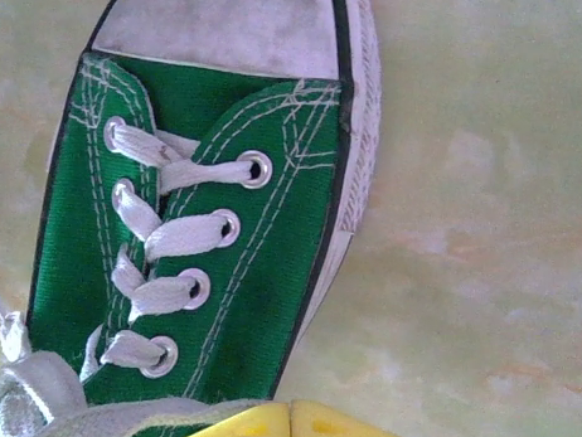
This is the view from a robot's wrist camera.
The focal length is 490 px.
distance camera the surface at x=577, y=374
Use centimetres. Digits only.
13.6
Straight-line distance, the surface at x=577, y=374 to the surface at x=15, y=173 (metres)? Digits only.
0.192
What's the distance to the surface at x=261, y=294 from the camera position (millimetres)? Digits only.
120
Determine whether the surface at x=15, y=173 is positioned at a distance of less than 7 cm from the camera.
no
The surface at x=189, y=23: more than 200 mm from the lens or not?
no
